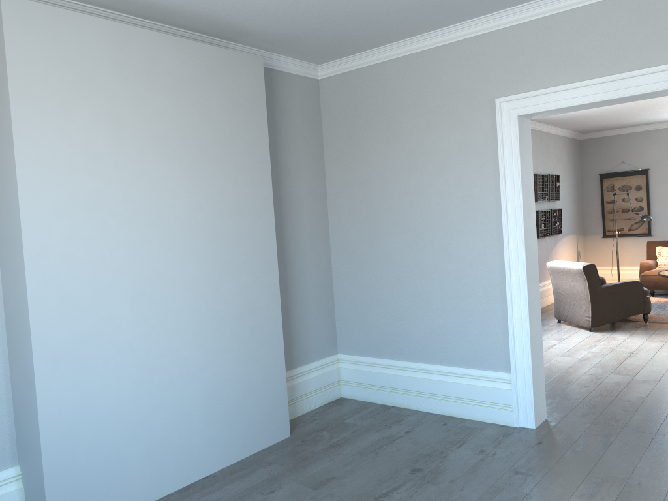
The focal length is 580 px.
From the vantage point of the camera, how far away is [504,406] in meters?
3.94

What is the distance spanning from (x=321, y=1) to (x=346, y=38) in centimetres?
71

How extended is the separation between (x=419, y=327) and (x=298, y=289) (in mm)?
981

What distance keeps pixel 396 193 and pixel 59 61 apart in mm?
2454

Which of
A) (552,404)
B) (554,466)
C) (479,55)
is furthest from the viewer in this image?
(552,404)

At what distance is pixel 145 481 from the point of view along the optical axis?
123 inches

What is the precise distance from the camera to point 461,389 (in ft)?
13.5

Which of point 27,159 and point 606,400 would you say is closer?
point 27,159

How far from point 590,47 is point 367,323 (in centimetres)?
252

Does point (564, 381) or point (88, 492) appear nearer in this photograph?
point (88, 492)

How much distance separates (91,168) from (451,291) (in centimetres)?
252

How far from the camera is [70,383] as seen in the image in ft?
9.29

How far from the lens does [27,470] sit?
9.29 feet

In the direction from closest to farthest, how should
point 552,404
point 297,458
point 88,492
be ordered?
point 88,492 → point 297,458 → point 552,404

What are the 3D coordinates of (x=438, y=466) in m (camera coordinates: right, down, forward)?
(0.60, 1.28, 3.36)

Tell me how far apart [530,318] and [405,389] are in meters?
1.15

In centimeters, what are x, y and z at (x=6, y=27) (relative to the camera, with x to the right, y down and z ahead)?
(-150, -101, 265)

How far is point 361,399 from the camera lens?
4708mm

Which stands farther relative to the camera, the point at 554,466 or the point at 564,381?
the point at 564,381

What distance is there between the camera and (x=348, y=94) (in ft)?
15.2

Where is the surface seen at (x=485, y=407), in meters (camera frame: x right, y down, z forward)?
(1.05, 1.12, 4.03)

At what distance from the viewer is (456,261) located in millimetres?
4125

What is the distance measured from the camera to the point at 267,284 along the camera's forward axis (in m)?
3.89
